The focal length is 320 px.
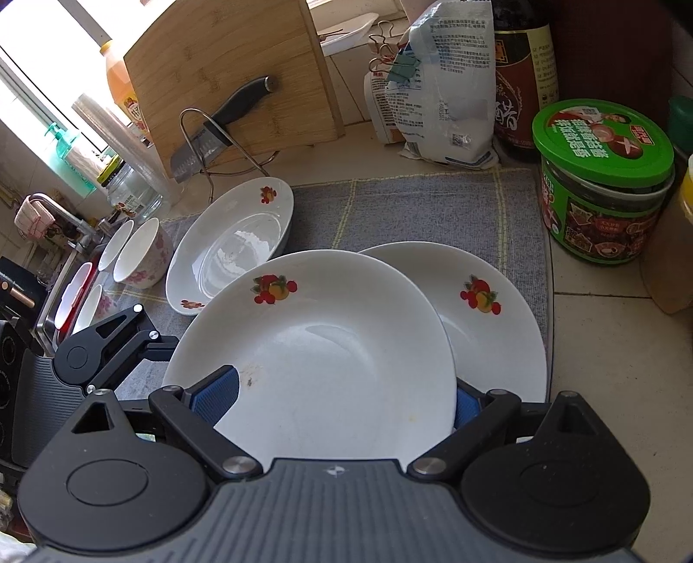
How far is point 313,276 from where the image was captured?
0.180 metres

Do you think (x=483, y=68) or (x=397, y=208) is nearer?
(x=483, y=68)

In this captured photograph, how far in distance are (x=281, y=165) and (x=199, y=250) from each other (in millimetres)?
159

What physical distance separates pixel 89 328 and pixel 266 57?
0.295 m

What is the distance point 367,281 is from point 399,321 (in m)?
0.028

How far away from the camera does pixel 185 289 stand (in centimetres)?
33.8

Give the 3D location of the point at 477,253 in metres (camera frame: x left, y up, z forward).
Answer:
(-0.102, 0.032, 0.215)

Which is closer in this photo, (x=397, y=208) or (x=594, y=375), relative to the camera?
(x=594, y=375)

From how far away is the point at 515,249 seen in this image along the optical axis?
20.4 centimetres

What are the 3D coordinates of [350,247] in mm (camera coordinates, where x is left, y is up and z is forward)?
(-13, 43, 278)

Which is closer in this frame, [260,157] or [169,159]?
[260,157]

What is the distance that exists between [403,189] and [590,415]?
25.6cm

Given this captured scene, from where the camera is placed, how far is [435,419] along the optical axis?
111 mm

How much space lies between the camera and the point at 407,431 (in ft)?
0.407

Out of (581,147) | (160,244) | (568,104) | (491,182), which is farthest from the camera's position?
(160,244)

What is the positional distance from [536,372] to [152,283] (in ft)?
1.479

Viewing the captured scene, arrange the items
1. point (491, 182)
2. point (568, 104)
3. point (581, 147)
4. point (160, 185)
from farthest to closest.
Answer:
1. point (160, 185)
2. point (491, 182)
3. point (568, 104)
4. point (581, 147)

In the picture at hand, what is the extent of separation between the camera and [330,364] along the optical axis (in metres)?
0.167

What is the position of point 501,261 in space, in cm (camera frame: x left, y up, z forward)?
(-11.7, 2.5, 20.5)

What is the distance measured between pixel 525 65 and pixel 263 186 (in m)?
0.297

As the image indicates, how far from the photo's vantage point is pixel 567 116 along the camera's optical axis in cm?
14.8

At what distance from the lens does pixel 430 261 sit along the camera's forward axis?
19.9cm

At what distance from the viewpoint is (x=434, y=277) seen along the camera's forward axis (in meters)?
0.200
